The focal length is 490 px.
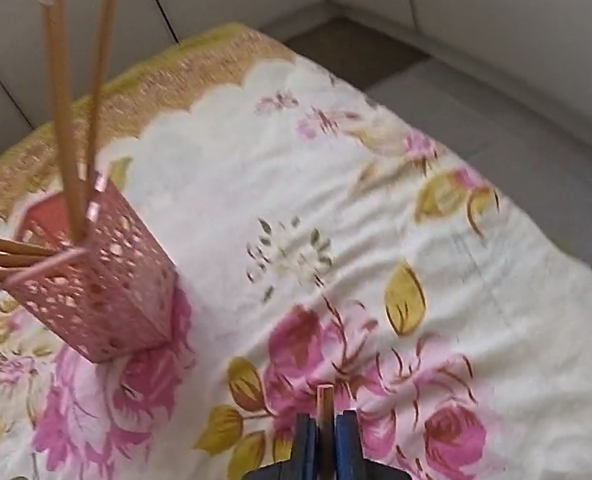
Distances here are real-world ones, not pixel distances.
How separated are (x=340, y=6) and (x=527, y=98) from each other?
25.18 inches

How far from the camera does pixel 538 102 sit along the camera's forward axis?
0.788 metres

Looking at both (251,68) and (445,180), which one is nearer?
(445,180)

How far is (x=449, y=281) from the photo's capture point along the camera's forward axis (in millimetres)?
276

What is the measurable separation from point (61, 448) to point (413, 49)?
1.085 meters

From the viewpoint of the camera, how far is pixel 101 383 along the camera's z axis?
1.016ft

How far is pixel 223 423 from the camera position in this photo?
0.859 ft

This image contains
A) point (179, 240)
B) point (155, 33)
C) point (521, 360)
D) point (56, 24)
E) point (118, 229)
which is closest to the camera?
point (56, 24)

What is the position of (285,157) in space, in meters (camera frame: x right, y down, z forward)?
(-0.009, -0.069, 0.406)

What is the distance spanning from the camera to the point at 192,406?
0.276 metres

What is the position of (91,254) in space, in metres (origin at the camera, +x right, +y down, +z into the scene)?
(-0.110, 0.005, 0.251)

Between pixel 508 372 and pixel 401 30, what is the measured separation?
0.997 m

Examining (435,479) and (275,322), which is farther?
(275,322)

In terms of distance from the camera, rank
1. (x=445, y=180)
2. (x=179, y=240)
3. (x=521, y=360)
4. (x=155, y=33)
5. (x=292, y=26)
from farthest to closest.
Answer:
1. (x=292, y=26)
2. (x=155, y=33)
3. (x=179, y=240)
4. (x=445, y=180)
5. (x=521, y=360)

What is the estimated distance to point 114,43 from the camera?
3.445ft

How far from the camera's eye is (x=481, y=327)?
250 millimetres

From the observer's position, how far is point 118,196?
301mm

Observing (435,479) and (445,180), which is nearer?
(435,479)

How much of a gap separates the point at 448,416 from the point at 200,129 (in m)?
0.364

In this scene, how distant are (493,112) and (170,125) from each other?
24.52 inches

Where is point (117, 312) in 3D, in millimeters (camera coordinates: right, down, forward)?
(-109, 42, 286)

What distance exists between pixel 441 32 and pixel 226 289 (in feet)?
2.586

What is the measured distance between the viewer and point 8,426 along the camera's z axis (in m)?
0.311
